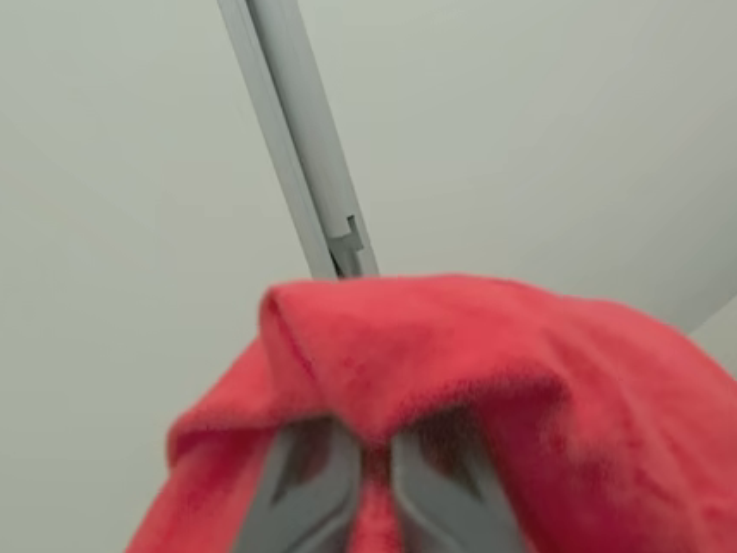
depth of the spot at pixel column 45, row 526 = 64.4cm.
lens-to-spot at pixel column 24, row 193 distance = 62.7cm.
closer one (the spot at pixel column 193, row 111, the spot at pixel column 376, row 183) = The spot at pixel column 193, row 111.
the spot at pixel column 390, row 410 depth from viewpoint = 8.7cm.
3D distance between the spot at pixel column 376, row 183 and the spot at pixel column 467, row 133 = 12.8cm.
